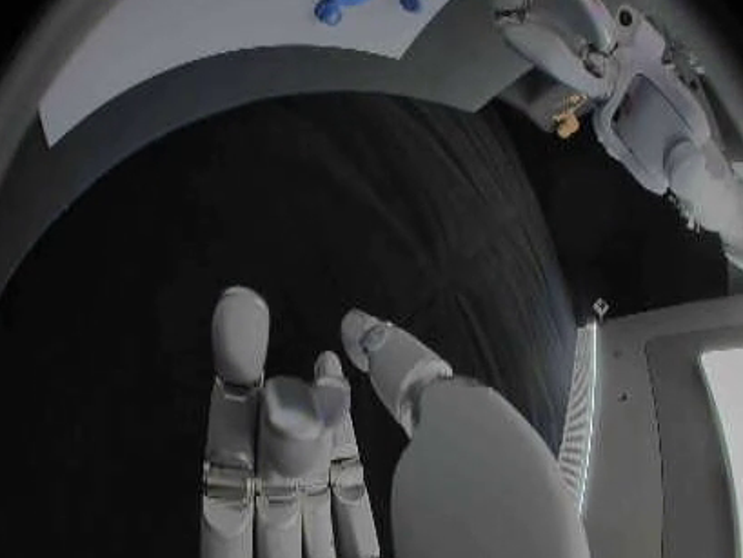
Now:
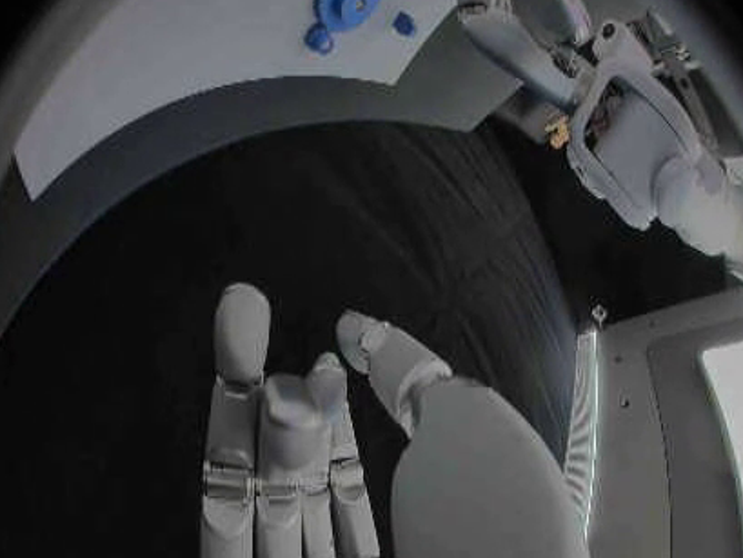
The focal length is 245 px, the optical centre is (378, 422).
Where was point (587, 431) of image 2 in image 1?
[583, 423]
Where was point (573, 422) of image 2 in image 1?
[569, 414]
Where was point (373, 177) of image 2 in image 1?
[375, 154]
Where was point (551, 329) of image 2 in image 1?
[551, 319]
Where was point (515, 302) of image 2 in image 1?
[515, 288]
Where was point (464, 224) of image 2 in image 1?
[466, 206]
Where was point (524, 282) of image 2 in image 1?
[525, 269]
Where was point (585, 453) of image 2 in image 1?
[580, 446]
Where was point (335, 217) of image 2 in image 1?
[335, 191]
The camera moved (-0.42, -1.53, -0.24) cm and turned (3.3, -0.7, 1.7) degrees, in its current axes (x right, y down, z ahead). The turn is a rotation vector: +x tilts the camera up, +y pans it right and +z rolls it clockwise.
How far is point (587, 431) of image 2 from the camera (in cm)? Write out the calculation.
Same point in image 1: (583, 423)
Lens distortion: too large to triangulate
Depth ≈ 167.3 cm
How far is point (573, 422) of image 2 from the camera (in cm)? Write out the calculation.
Same point in image 1: (569, 414)
Lens distortion: too large to triangulate
Depth ≈ 180.3 cm
